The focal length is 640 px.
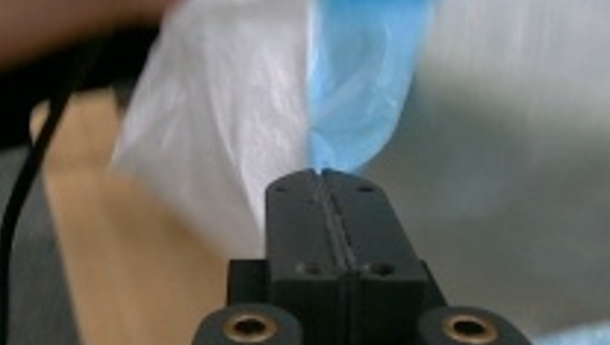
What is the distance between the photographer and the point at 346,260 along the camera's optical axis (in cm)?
8.5

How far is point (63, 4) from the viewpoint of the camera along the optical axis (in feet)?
0.998

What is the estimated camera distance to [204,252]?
0.374 metres

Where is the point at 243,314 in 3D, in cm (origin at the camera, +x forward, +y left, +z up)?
(7.2, 0.7, -1.6)

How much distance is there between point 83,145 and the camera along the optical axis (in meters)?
0.466

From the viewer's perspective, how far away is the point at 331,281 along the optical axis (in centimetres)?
8.0

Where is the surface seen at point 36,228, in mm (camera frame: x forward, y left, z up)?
(1302, 561, -117)

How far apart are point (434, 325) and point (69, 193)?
38.5cm

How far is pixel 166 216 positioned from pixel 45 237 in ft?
3.254

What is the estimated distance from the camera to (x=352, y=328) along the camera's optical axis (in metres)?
0.081

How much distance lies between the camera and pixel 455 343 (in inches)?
2.77

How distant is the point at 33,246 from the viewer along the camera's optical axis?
126.0 centimetres

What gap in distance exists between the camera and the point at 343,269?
0.083 m

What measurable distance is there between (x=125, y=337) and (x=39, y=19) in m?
0.163

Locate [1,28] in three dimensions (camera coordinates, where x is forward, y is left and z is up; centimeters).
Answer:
(29.7, 14.4, 6.9)

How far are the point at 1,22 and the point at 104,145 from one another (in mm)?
180
